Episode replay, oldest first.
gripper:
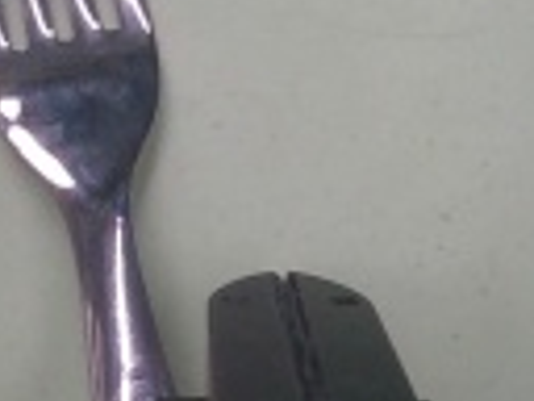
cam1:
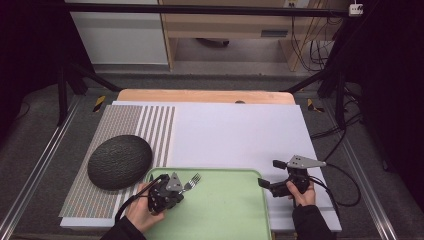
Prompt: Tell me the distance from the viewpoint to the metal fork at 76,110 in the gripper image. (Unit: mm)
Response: Roughly 124mm

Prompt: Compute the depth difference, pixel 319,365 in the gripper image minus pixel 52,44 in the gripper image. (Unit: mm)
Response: Roughly -45mm

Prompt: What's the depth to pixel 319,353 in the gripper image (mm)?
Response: Roughly 85mm

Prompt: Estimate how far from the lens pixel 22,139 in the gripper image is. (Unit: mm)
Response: Roughly 122mm

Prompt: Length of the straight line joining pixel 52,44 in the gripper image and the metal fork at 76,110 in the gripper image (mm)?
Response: Roughly 11mm

